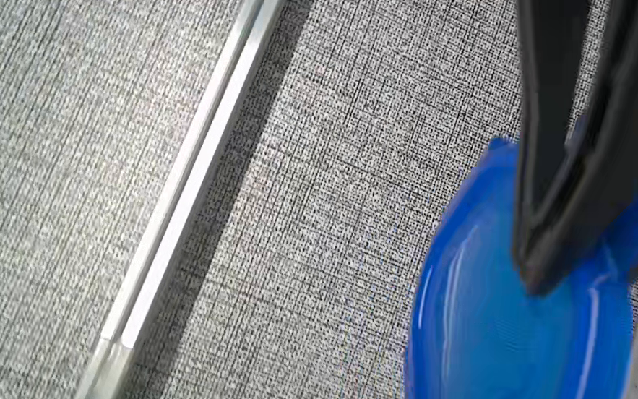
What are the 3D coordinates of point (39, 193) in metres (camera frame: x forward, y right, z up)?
(0.498, -0.253, 0.005)

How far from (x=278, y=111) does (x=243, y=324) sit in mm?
199

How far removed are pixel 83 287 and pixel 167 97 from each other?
18.4 cm

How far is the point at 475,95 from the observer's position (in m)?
0.498

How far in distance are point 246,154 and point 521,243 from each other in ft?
1.386

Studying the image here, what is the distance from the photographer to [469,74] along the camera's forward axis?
500 mm

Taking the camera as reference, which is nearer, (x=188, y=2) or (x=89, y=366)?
(x=89, y=366)

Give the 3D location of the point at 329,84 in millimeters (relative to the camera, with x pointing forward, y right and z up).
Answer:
(502, 16, 110)

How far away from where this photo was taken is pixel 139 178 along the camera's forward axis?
50.0 centimetres

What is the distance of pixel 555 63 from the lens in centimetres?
9.0

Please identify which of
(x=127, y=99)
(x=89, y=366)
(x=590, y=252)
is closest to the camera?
(x=590, y=252)

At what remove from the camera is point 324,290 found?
487 mm

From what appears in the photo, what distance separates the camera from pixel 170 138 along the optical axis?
0.502 metres

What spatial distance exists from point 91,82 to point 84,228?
0.433ft

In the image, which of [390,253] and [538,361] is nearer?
[538,361]

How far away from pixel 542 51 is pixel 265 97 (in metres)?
0.427

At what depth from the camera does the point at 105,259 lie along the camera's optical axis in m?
0.491

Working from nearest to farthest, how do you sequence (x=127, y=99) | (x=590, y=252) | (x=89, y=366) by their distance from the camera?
(x=590, y=252) < (x=89, y=366) < (x=127, y=99)

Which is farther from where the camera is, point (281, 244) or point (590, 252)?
point (281, 244)

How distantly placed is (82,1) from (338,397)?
0.439 m

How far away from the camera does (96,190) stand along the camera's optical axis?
499 mm

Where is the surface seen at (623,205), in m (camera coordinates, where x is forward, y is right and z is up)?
(0.071, 0.049, -0.001)

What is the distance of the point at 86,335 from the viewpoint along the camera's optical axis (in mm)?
482
